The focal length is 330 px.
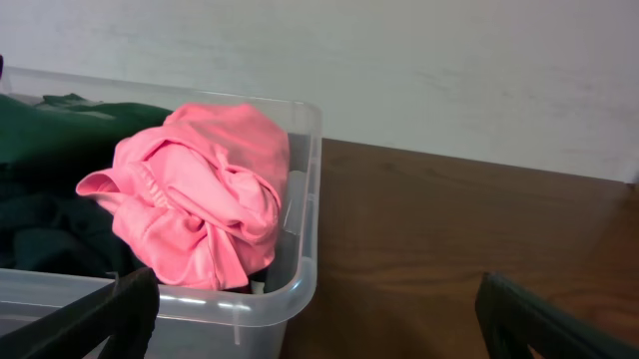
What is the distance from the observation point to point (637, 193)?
57.8cm

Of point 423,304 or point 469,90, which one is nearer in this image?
point 423,304

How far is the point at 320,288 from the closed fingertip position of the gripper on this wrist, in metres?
0.228

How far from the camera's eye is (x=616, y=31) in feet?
1.630

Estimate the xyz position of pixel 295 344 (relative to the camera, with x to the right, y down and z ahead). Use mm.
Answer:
(-17, 134, 259)

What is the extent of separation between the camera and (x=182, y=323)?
141 mm

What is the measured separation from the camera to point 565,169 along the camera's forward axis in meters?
0.611

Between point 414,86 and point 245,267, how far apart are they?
0.481 meters

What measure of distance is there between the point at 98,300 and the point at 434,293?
0.314 meters

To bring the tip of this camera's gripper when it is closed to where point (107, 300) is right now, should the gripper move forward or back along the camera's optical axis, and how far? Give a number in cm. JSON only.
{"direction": "back", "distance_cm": 2.3}

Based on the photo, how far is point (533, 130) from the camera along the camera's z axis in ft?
1.910

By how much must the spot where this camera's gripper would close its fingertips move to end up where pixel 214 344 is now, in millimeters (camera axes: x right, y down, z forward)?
(-49, 44, 58)

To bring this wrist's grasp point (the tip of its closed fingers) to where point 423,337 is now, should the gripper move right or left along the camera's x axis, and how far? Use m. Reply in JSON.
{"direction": "right", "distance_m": 0.093}

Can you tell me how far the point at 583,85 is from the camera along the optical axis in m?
0.537

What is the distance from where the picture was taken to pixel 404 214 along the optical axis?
1.432 feet

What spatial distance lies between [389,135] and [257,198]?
0.466m

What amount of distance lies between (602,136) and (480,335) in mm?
513

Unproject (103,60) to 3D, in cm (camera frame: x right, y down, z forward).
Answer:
(-39.5, -21.9, 59.5)

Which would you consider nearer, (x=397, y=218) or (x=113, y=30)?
(x=397, y=218)

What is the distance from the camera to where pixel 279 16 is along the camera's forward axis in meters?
0.529

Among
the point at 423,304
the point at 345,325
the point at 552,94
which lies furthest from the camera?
the point at 552,94

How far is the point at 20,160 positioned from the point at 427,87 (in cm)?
54.7

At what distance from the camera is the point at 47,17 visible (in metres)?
0.566

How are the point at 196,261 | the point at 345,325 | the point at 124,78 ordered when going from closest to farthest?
the point at 196,261 < the point at 345,325 < the point at 124,78

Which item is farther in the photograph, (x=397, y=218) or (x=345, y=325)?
(x=397, y=218)

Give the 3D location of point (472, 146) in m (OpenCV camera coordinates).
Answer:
(0.294, -0.061, 0.609)

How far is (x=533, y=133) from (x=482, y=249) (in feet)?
1.057
